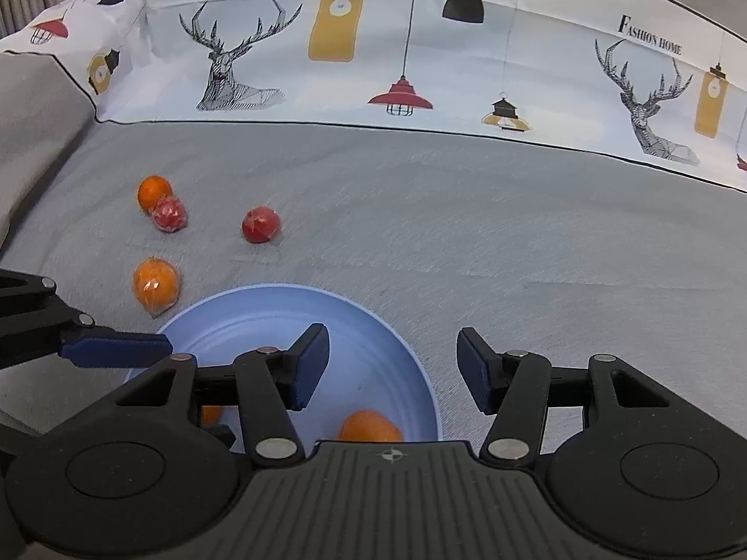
<question>Give me the width of the red fruit at (260, 225), please. In cm, please. Return JSON.</question>
<answer>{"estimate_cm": 3.4}</answer>
<question>Which is nearest the camera out of the orange fruit at (365, 427) and the grey bed sheet at (568, 256)? Return JSON.</question>
<answer>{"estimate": "orange fruit"}</answer>
<question>Depth estimate for the red fruit at (260, 225), please. In cm, please. Return JSON.</question>
<answer>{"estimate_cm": 31.8}</answer>
